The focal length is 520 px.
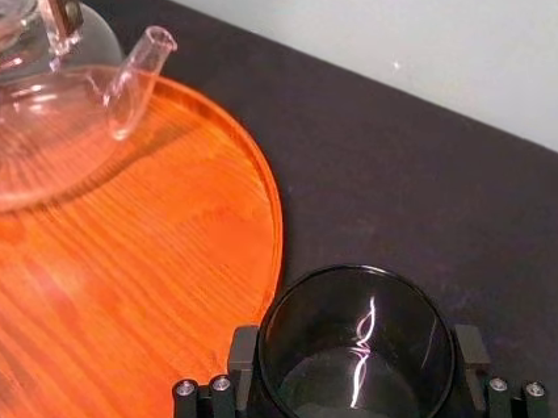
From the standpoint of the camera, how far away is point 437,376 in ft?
0.574

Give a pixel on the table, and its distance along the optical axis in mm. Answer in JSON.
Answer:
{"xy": [519, 221], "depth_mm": 285}

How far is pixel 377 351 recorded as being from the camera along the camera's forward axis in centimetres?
20.1

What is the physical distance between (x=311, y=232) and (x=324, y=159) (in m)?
0.063

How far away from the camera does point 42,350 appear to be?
23.9 centimetres

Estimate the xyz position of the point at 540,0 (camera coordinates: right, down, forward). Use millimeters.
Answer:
(157, -126, 290)

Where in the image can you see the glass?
(355, 362)

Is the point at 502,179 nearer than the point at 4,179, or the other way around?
the point at 4,179

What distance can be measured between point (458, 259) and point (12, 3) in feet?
0.872

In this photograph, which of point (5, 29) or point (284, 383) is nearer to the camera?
point (284, 383)

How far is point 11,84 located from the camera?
10.35 inches

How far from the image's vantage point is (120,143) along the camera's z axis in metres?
0.311

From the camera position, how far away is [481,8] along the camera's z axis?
0.317 m

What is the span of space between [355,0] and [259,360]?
0.300m

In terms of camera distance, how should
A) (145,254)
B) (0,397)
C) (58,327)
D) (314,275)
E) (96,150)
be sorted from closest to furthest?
(314,275)
(0,397)
(58,327)
(145,254)
(96,150)

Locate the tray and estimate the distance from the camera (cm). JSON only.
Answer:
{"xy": [113, 260], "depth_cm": 27.3}

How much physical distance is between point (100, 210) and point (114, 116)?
5.3 centimetres

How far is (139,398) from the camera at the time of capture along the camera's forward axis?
0.220 metres

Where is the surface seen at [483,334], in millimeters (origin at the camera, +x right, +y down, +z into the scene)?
(96, 59, 236)

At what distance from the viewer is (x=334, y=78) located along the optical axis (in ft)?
1.310
